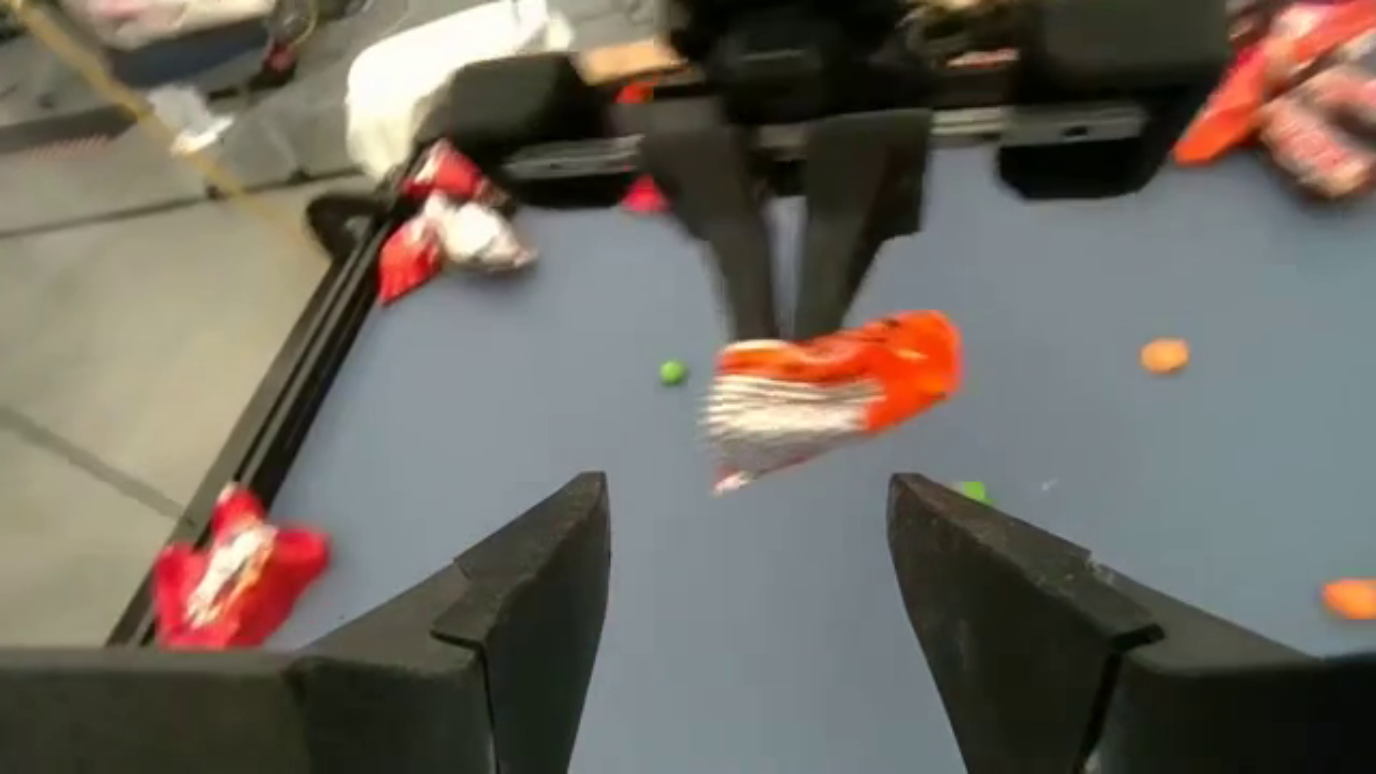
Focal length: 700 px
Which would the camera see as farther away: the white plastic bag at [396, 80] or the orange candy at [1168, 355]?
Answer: I think the white plastic bag.
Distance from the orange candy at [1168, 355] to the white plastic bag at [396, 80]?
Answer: Looks like 1545 mm.
